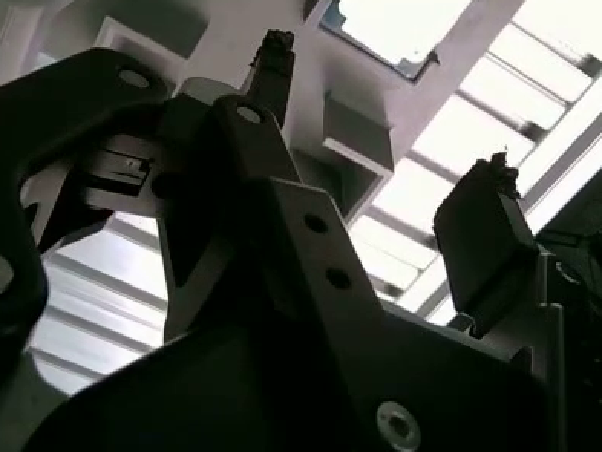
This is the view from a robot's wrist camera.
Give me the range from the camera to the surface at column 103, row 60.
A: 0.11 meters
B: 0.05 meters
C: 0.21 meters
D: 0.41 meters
A

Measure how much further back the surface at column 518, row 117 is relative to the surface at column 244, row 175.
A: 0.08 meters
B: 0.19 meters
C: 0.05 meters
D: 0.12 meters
B

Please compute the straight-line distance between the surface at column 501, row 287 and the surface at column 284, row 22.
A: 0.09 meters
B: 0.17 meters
B

